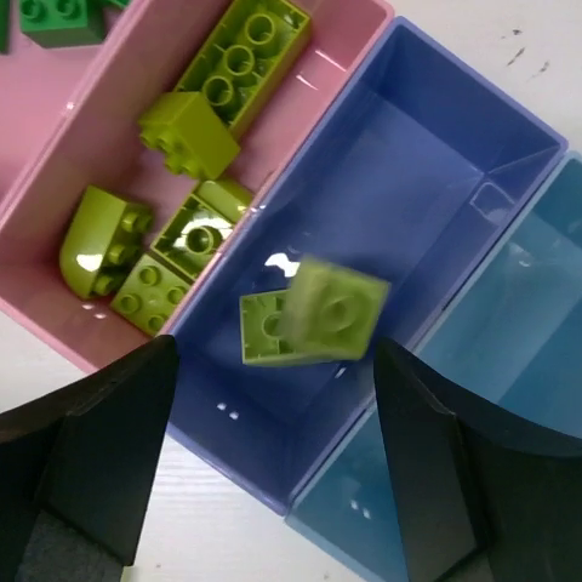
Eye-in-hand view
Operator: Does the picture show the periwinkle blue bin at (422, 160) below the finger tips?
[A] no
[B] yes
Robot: A
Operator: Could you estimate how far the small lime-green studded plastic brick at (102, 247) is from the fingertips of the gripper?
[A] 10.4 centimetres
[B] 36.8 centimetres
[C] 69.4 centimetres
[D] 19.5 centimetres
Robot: A
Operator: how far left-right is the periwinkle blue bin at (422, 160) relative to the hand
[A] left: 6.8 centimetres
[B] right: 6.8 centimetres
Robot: B
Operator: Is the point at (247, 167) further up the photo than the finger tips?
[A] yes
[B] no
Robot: A
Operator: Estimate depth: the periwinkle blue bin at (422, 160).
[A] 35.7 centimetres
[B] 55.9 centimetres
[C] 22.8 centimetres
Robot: C
